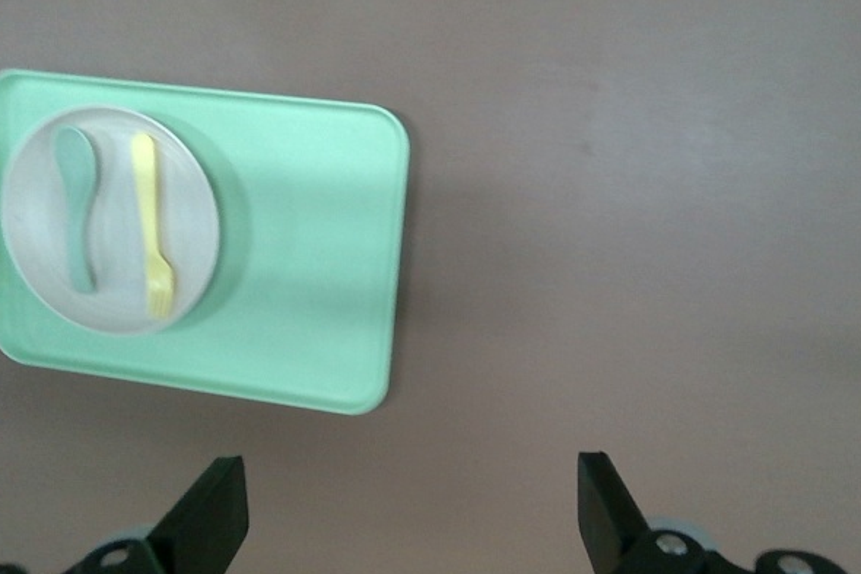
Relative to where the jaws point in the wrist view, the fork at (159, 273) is 0.7 cm up.
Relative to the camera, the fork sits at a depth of 49.3 cm.
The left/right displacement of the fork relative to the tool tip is 24.1 cm left.
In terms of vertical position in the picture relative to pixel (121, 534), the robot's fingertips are further up.
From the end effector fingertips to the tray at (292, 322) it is 35.4 cm.
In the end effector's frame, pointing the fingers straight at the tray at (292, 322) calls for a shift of 12.4 cm left and 3.5 cm down.
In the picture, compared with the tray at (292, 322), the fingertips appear lower.
